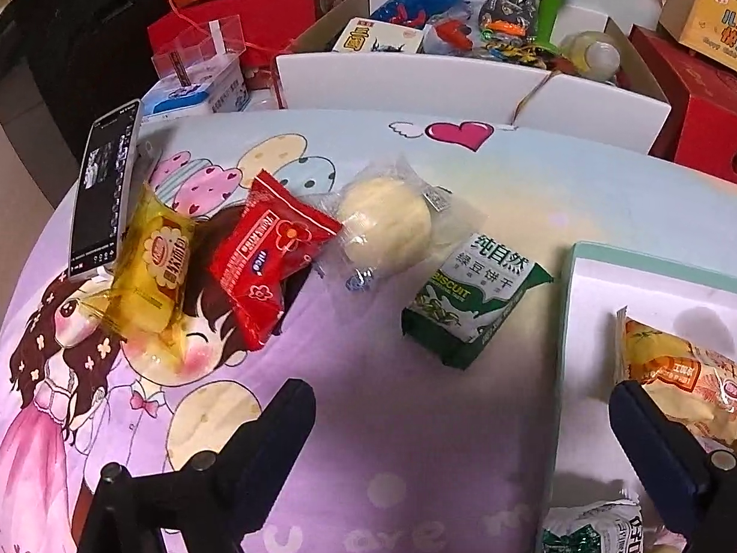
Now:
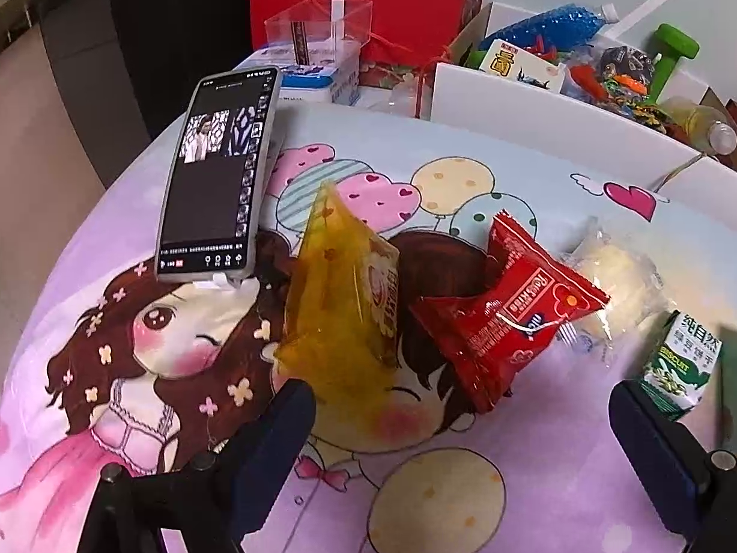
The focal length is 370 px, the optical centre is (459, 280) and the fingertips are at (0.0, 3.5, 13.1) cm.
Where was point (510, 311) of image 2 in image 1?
[241, 252]
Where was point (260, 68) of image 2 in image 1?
[135, 101]
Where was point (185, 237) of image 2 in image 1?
[84, 245]
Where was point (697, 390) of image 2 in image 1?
[478, 318]
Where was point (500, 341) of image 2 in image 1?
[238, 280]
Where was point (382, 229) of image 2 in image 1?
[208, 210]
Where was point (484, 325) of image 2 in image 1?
[225, 267]
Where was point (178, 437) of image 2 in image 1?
[77, 391]
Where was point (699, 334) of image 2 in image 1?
[497, 255]
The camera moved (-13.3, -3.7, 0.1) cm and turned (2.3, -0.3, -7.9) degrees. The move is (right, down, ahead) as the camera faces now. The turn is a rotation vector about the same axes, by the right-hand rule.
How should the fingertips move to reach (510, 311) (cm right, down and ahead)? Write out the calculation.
In image 1: (241, 252)
Lens distortion: too large to triangulate
Estimated depth ≈ 16.8 cm
Right of the camera = (x - centre x) · depth / focal length = (510 - 459) · 16.8 / 370 = 2.3 cm
Down from the camera = (y - centre y) · depth / focal length = (311 - 280) · 16.8 / 370 = 1.4 cm
Offset = (right, down, depth) - fingertips = (2.3, 1.4, 16.8) - (0.0, 3.5, 13.1) = (2.3, -2.1, 3.7) cm
Between the fingers? no
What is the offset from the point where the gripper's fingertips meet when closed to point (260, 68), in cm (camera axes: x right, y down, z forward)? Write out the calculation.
In image 1: (135, 101)
Lens distortion: too large to triangulate
Estimated depth ≈ 21.5 cm
Right of the camera ≈ -15.0 cm
Down from the camera ≈ -16.0 cm
Offset = (right, down, depth) - fingertips = (-15.0, -16.0, 21.5) - (0.0, 3.5, 13.1) = (-15.0, -19.5, 8.4) cm
Between the fingers? no
